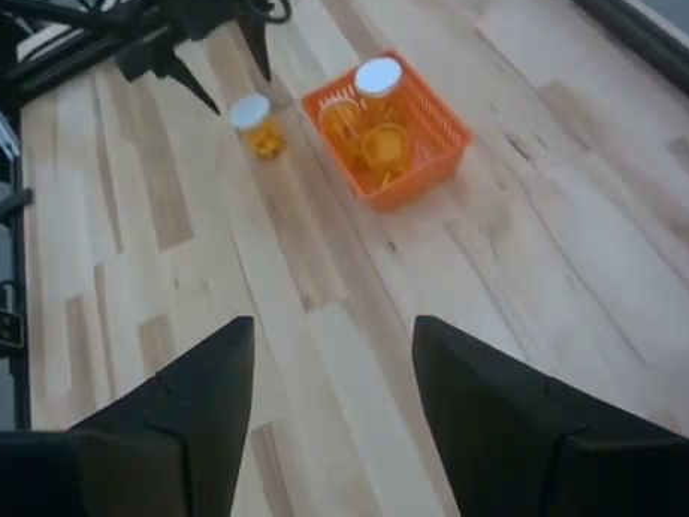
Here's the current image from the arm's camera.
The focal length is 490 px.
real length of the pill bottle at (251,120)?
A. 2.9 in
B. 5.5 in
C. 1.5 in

A

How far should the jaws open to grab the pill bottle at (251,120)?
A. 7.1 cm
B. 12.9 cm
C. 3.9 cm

C

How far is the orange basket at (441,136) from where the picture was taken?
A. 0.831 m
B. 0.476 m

B

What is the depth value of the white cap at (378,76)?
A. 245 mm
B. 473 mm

B

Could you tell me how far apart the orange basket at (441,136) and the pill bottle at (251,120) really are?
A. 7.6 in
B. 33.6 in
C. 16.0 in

A

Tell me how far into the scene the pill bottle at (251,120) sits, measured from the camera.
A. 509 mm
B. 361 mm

A

